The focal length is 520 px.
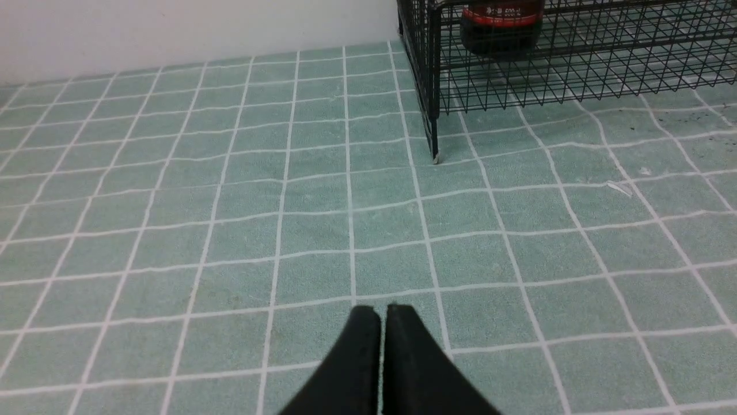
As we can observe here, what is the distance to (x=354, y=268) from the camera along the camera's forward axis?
33.3cm

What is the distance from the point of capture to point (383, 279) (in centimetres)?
32.4

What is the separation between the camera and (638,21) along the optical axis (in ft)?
1.829

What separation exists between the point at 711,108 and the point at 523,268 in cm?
26.0

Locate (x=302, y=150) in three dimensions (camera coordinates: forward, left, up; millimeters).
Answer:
(435, 57, 53)

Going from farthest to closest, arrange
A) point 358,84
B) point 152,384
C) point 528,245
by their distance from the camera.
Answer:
1. point 358,84
2. point 528,245
3. point 152,384

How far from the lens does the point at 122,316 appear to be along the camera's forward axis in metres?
0.318

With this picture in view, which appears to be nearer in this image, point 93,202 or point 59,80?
point 93,202

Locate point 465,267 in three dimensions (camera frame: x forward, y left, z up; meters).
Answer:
(0.326, -0.059, -0.033)

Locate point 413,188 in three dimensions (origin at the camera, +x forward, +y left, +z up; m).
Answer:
(0.388, -0.032, 0.019)

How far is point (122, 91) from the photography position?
54.0 centimetres

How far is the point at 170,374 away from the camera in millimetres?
285

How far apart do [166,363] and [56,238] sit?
156 mm

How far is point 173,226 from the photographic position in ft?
1.238

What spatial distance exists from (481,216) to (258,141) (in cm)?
20.8

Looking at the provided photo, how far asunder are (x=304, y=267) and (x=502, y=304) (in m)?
0.126

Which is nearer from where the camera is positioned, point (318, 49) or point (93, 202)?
point (93, 202)

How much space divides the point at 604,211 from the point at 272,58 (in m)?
0.382

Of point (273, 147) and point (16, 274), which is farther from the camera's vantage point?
point (273, 147)

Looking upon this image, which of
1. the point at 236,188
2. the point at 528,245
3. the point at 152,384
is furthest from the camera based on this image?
the point at 236,188

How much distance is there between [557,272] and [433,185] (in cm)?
11.2

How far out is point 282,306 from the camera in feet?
1.033

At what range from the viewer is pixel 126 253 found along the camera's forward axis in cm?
35.9
